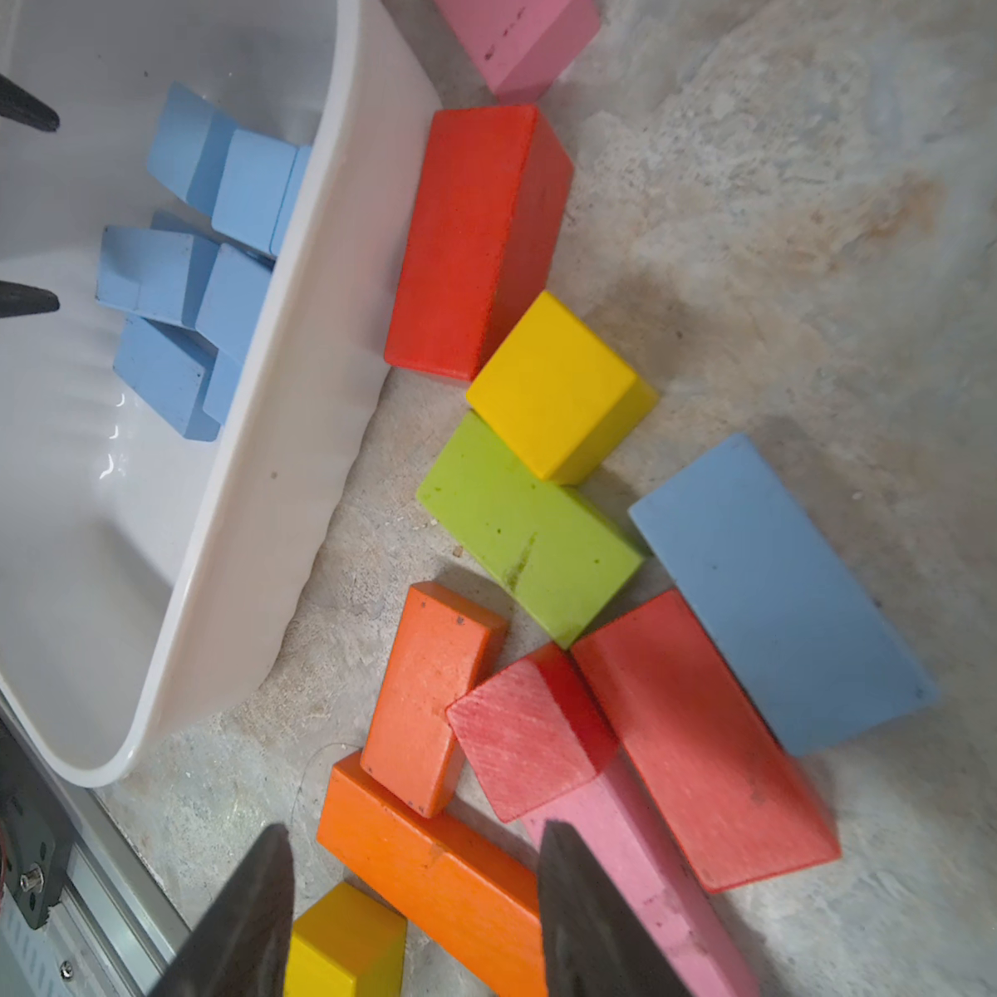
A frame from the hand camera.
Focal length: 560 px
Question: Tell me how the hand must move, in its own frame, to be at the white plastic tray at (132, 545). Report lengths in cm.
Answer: left by 13.8 cm, then down by 3.9 cm, then forward by 17.4 cm

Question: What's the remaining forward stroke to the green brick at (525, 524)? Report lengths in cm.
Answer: about 7.2 cm

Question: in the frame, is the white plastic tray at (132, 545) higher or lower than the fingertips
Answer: higher

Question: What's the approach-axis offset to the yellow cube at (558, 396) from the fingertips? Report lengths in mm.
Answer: about 66 mm

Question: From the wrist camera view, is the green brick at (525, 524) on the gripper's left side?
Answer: no

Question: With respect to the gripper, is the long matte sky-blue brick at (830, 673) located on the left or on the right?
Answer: right

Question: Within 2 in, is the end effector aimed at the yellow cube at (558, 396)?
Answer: no

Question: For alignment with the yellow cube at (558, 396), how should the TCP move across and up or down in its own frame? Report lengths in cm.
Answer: right by 3.2 cm, then up by 5.5 cm

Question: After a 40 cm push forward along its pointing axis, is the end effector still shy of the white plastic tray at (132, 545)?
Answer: no

